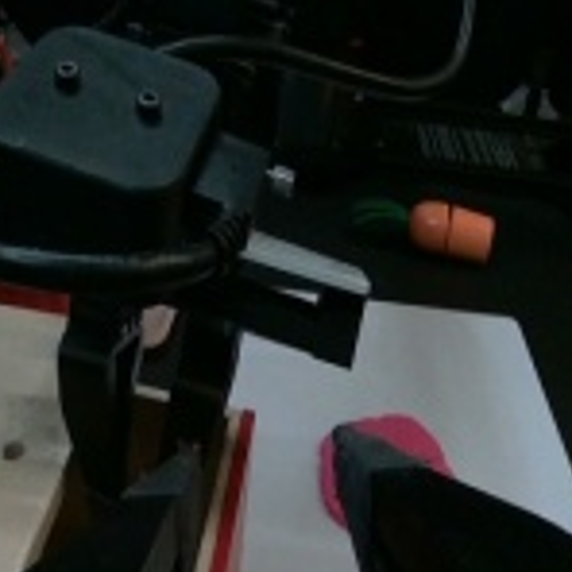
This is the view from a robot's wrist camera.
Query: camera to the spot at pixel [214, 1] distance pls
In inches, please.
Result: Approx. 9 in
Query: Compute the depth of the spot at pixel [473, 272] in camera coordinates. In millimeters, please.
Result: Approx. 594 mm
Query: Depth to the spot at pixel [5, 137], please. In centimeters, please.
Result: Approx. 15 cm
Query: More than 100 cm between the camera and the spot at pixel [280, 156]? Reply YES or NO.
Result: NO
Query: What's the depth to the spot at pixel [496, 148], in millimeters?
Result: Approx. 845 mm
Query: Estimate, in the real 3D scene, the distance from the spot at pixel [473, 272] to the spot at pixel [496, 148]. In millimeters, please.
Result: Approx. 301 mm
